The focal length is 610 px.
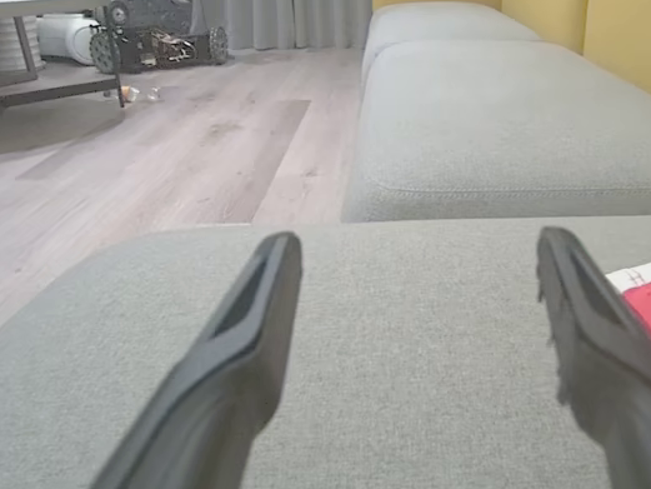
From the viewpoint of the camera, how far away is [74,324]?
44.9 centimetres

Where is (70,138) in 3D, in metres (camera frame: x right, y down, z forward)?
(-0.850, -0.363, 2.168)

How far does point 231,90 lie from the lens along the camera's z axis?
275.6 centimetres

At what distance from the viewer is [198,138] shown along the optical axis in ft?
6.942

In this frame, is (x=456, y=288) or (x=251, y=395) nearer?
(x=251, y=395)

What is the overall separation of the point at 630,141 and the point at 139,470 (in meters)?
0.827

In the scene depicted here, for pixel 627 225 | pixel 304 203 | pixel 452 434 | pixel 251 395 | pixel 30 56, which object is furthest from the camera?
pixel 30 56

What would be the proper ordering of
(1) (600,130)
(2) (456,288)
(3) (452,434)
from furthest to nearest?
1. (1) (600,130)
2. (2) (456,288)
3. (3) (452,434)

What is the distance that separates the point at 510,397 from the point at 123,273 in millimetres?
324

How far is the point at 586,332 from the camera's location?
0.079 meters

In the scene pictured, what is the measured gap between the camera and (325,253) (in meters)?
0.501

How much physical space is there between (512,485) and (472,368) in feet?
0.261

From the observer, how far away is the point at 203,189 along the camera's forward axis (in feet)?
5.528

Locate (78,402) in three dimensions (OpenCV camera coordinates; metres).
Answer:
(-0.136, 0.087, 0.370)

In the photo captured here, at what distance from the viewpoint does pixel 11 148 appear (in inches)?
82.03

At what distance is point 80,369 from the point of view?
1.309 feet

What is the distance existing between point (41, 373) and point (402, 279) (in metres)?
0.236

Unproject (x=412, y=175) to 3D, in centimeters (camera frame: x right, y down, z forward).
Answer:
(10.8, -8.5, 74.7)

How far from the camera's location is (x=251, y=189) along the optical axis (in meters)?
1.670

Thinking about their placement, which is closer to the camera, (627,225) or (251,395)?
(251,395)

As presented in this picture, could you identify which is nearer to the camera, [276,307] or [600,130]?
[276,307]

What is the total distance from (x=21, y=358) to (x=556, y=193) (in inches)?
22.00

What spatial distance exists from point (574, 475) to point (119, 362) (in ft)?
0.885
